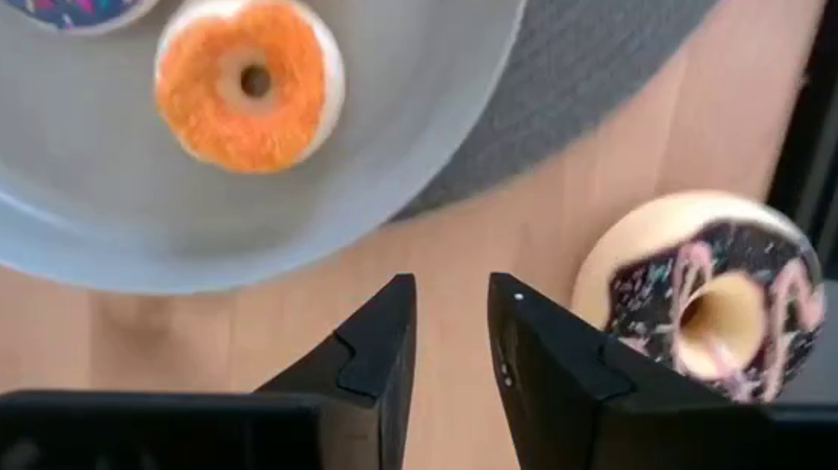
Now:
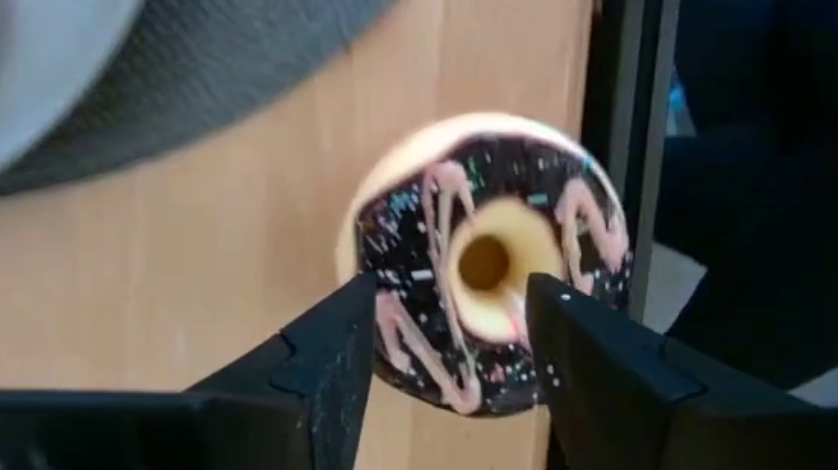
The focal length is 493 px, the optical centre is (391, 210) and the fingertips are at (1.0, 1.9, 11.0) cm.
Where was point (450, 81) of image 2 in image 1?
[674, 153]
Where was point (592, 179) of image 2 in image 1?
[805, 260]
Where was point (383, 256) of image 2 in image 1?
[633, 312]
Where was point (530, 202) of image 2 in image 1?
[753, 276]
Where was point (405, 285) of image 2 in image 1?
[648, 335]
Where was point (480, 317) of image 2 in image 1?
[693, 359]
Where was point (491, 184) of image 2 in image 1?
[728, 261]
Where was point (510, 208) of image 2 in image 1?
[735, 279]
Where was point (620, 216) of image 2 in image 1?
[821, 289]
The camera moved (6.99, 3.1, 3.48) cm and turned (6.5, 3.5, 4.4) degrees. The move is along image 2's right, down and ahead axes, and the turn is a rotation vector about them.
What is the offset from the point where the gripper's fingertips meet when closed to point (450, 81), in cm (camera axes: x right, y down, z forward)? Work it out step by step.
Same point in image 1: (674, 153)
Lens distortion: small
With the camera's turn undone = (674, 153) rotated by (-6.5, -3.5, -4.4) degrees = (630, 191)
Shift in x = 630 - 450 = 180 px
Pixels from centre = 630 - 391 = 239 px
Depth = (focal length * move right - pixels from centre * move ahead) / shift = (493 * 6.99 - 239 * 3.48) / 180 = (3446.07 - 831.72) / 180 = 2614.35 / 180 = 14.5 cm
Right of the camera = (x - centre x) * depth / focal length = (450 - 391) * 14.5 / 493 = 1.7 cm
Down from the camera = (y - centre y) * depth / focal length = (81 - 210) * 14.5 / 493 = -3.8 cm
From the fingertips = (right, down, depth) - fingertips = (1.7, -3.8, 14.5) - (1.0, 1.9, 11.0) = (0.7, -5.7, 3.5) cm
Between the fingers? no
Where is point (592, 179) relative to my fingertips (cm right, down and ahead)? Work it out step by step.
Same point in image 1: (805, 260)
Lens distortion: small
With the camera's turn undone = (805, 260) rotated by (-6.5, -3.5, -4.4) degrees = (766, 284)
Shift in x = 766 - 592 = 174 px
Pixels from centre = 766 - 391 = 375 px
Depth = (focal length * move right - pixels from centre * move ahead) / shift = (493 * 6.99 - 375 * 3.48) / 174 = (3446.07 - 1305) / 174 = 2141.07 / 174 = 12.3 cm
Right of the camera = (x - centre x) * depth / focal length = (592 - 391) * 12.3 / 493 = 5.0 cm
Down from the camera = (y - centre y) * depth / focal length = (179 - 210) * 12.3 / 493 = -0.8 cm
From the fingertips = (right, down, depth) - fingertips = (5.0, -0.8, 12.3) - (1.0, 1.9, 11.0) = (4.0, -2.7, 1.3) cm
Between the fingers? no
